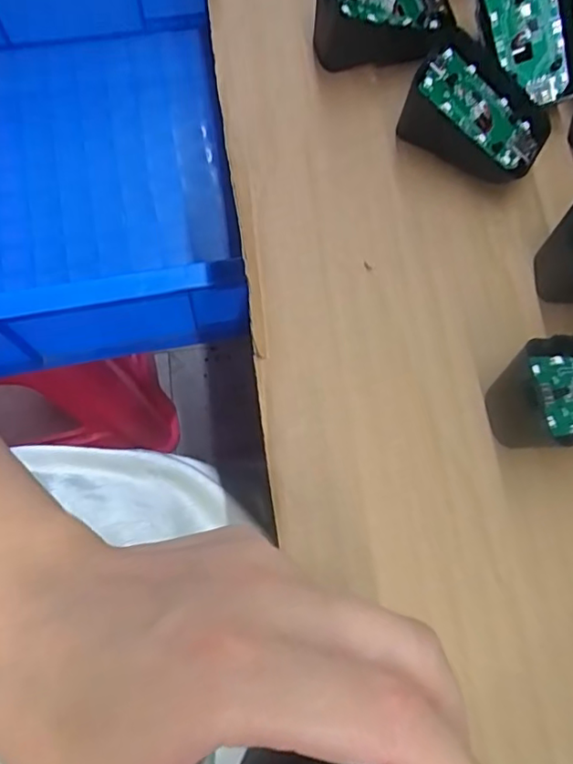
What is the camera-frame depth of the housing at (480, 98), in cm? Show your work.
Edge pixels: (414, 75), (545, 143)
Physical span parallel to the image plane ≈ 7.1 cm
Apparent span = √((545 − 414)² + (143 − 75)²) = 148 px
Focal length ≈ 580 px
Depth = focal length × physical span ÷ apparent span = 580 × 7.1 ÷ 148 = 27.8 cm
